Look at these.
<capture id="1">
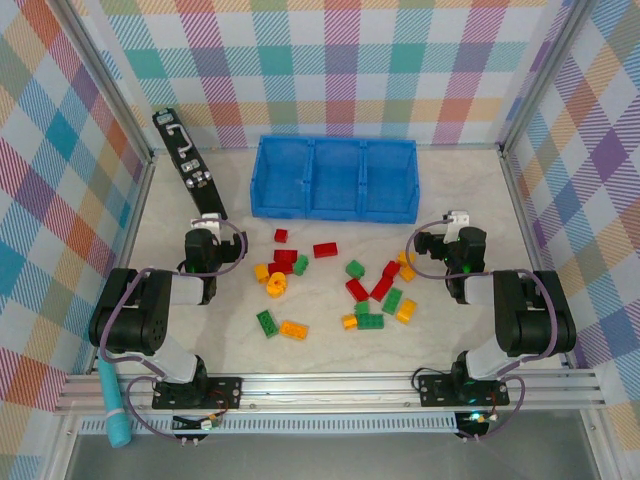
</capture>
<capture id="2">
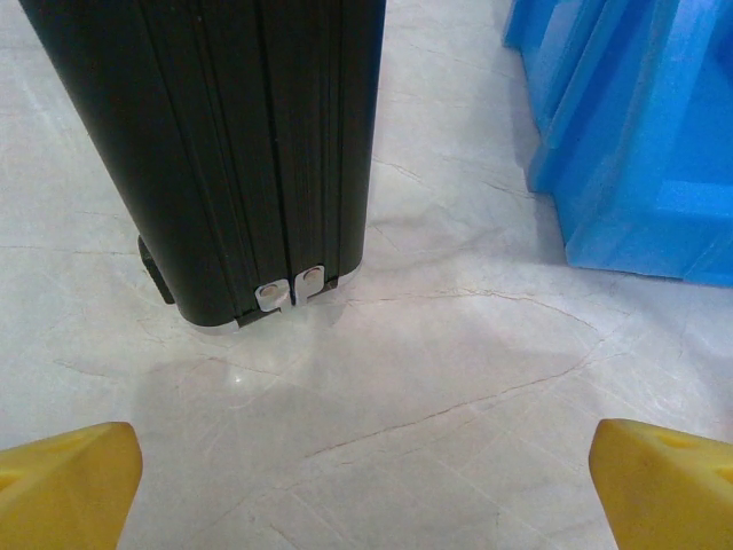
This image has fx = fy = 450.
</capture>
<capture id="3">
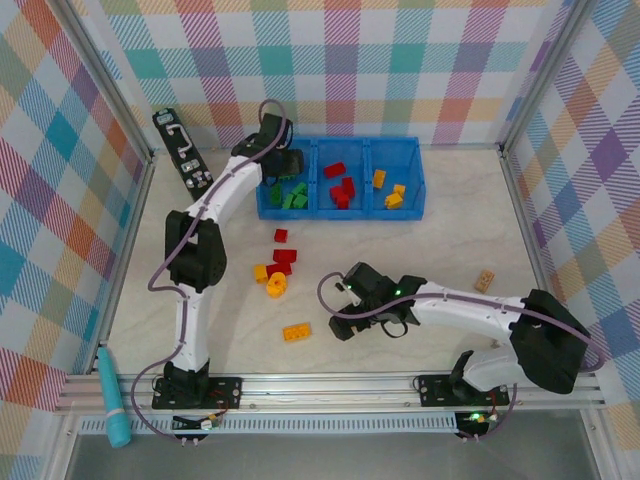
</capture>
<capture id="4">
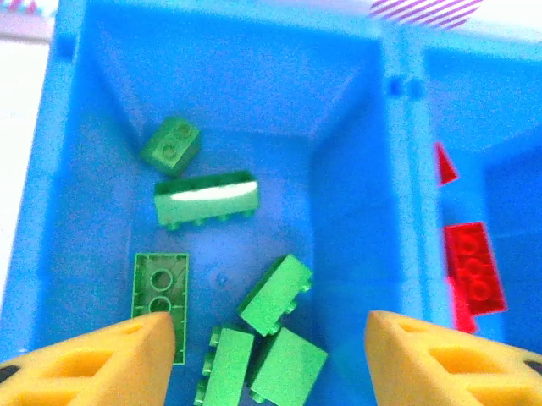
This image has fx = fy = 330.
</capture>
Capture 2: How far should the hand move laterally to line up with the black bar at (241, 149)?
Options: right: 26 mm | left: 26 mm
left: 26 mm
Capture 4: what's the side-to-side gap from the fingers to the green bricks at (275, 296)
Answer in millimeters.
Right: 5 mm
